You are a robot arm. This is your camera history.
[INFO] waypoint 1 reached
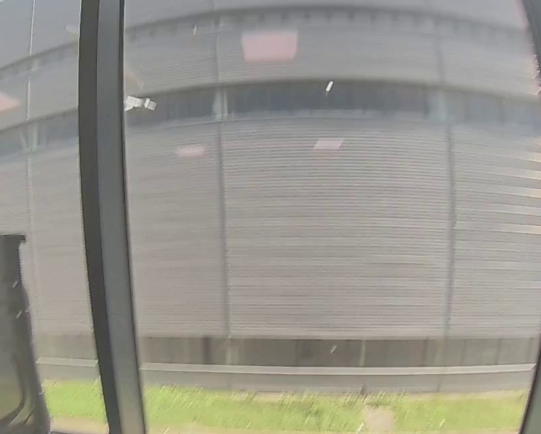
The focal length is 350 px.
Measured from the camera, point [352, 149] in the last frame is 1050 millimeters away.
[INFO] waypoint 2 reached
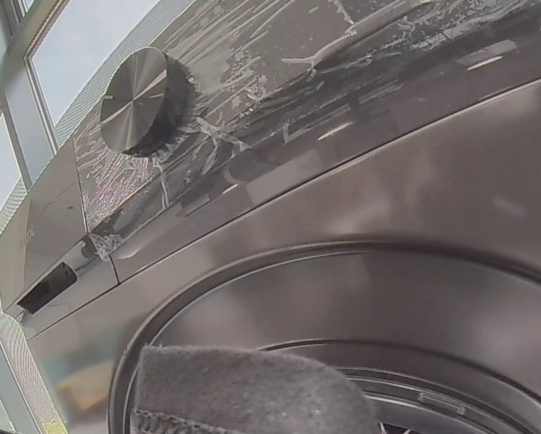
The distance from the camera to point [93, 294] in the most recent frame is 229 millimeters.
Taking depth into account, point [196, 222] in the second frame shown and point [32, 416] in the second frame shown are 2503 millimeters apart.
